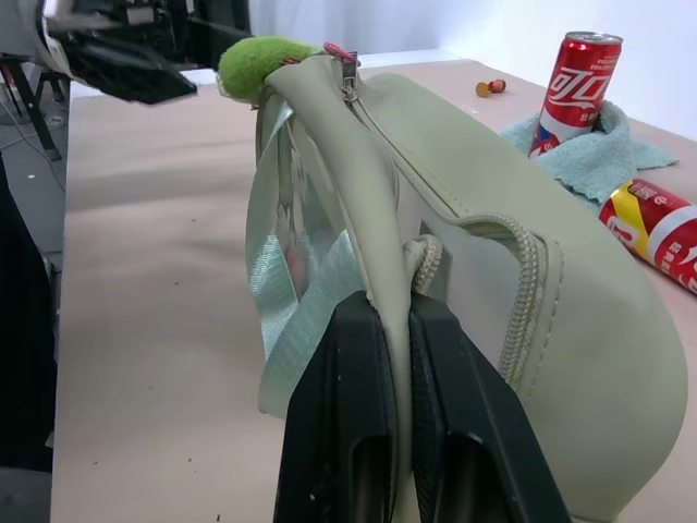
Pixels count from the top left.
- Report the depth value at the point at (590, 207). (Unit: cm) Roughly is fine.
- 42 cm from the camera.
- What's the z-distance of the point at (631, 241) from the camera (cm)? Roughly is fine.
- Around 36 cm.
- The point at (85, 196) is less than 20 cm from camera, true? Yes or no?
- no
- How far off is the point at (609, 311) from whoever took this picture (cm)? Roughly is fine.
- It's 9 cm away.
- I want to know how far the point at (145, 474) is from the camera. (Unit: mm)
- About 212 mm.
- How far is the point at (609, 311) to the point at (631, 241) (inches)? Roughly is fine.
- 13 in
